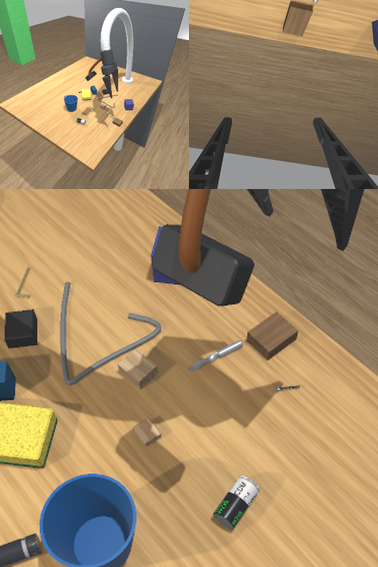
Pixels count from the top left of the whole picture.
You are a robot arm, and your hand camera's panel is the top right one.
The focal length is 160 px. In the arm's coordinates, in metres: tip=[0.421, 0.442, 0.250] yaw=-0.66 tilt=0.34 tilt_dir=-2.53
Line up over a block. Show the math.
Block: at (297, 18)
Where the gripper would land: (281, 1)
Gap right in the image: about 0.029 m
Gap up in the image: about -0.018 m
Image right, in the arm's axes = (cos(yaw), sin(yaw)) = (cos(-0.66), sin(-0.66)) = (0.790, -0.613)
Image up, in the arm's axes = (-sin(yaw), cos(yaw)) = (0.613, 0.790)
Move = gap right * image right + gap up * image up = 0.029 * (0.790, -0.613) + (-0.018) * (0.613, 0.790) = (0.012, -0.032) m
New position = tip + move = (0.421, 0.442) + (0.012, -0.032) = (0.433, 0.410) m
Distance to move = sqrt(0.012^2 + (-0.032)^2) = 0.034 m
Lined up before the move (within 0.02 m)? 0.034 >= 0.02, so no
